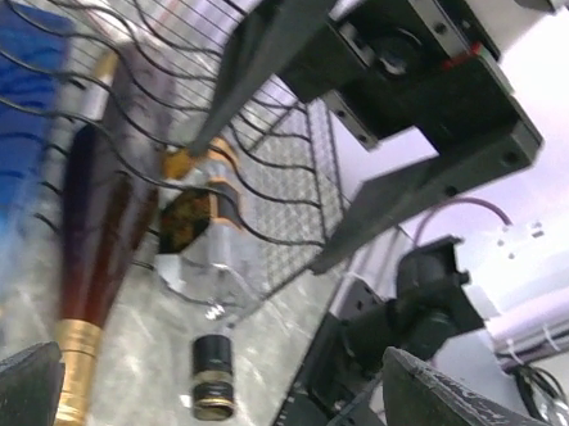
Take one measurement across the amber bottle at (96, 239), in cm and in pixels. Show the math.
Real size ≈ 5.2 cm
Edge pixels: (61, 234), (137, 246)
Size in pixels = √((137 − 61)² + (246 − 234)²) = 77 px
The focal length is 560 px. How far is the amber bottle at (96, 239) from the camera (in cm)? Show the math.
Distance = focal length × real size ÷ size in pixels = 560 × 5.2 ÷ 77 = 37.8 cm
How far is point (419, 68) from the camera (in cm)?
27.0
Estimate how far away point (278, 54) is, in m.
0.249
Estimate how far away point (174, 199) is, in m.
0.441
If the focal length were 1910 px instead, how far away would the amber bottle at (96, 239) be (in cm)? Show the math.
Distance = focal length × real size ÷ size in pixels = 1910 × 5.2 ÷ 77 = 129.0 cm
